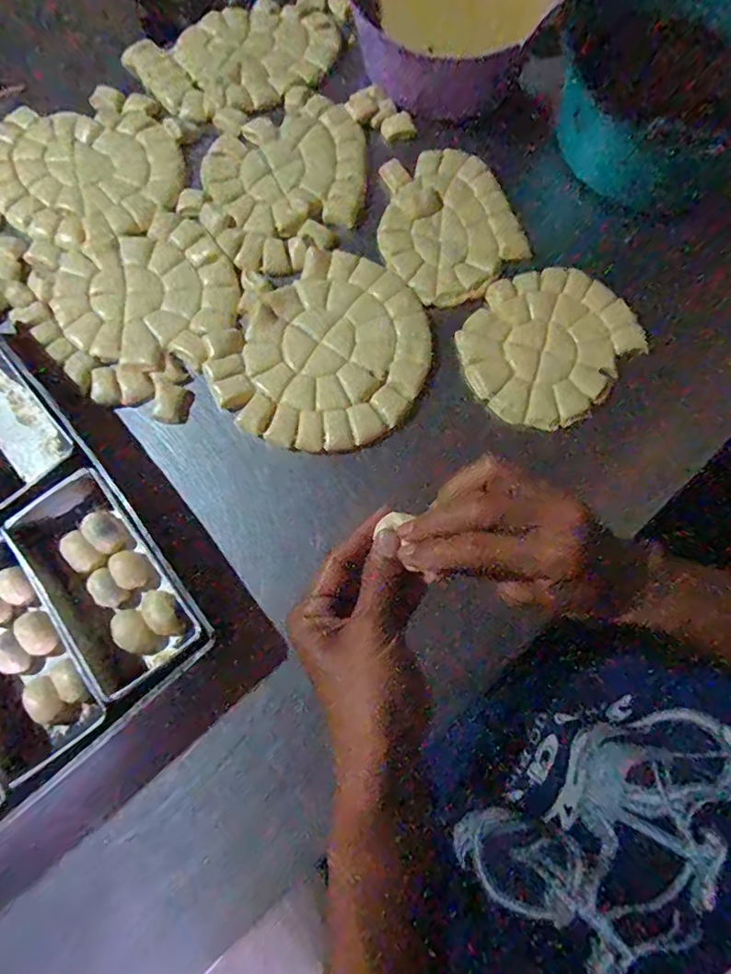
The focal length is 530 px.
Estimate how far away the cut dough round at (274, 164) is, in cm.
67.7
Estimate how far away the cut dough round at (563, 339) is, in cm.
60.7
